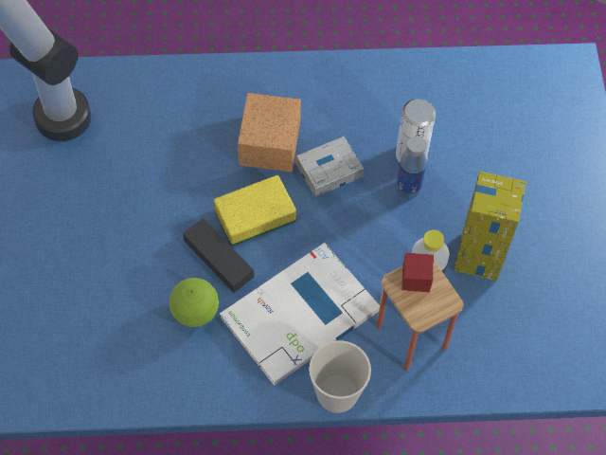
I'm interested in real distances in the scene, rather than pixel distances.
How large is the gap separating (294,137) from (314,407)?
448mm

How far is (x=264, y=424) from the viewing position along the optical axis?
5.697 ft

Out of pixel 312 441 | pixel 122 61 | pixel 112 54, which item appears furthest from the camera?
pixel 112 54

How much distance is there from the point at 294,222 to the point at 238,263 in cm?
12.7

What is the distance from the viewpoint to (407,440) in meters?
2.392

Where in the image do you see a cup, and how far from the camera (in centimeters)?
(339, 374), 176.8 centimeters

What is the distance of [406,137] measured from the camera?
1876mm

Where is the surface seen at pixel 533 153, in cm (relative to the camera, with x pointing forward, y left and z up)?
(197.0, -39.1, 12.6)

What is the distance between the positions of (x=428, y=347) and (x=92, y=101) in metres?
0.718

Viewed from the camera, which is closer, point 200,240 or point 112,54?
point 200,240

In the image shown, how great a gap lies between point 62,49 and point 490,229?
70.7 centimetres

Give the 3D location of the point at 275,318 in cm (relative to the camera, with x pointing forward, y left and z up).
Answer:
(180.0, 4.3, -14.0)

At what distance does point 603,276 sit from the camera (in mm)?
1860

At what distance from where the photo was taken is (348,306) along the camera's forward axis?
181.1 centimetres

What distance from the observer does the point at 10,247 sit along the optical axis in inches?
73.55

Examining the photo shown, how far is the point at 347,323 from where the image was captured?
1.797 m

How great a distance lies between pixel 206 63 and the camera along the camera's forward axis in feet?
6.724

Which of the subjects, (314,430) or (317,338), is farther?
(314,430)
